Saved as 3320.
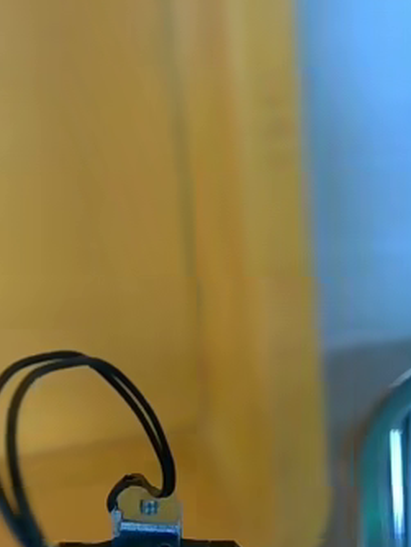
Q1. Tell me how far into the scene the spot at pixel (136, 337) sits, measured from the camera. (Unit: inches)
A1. 9.0 inches

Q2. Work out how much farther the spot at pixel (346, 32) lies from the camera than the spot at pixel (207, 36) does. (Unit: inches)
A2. 1.9 inches

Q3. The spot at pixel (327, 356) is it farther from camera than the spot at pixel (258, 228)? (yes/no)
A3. yes

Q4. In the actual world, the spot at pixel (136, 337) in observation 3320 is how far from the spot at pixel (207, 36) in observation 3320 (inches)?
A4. 4.2 inches

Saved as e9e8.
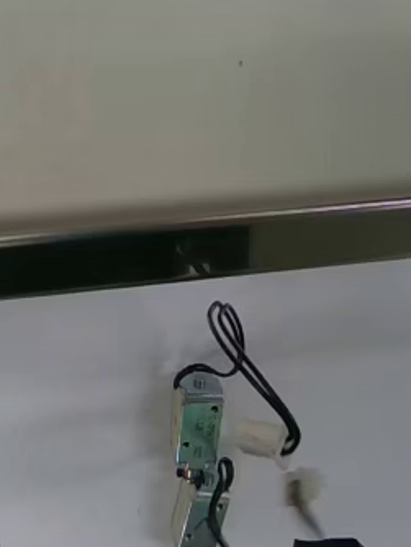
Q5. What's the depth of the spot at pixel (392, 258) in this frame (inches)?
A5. 5.0 inches

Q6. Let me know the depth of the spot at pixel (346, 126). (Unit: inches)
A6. 5.7 inches

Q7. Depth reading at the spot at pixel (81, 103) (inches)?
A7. 5.2 inches

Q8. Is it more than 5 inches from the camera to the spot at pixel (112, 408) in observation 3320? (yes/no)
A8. yes

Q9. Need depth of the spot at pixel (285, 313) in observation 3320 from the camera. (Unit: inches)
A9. 6.5 inches

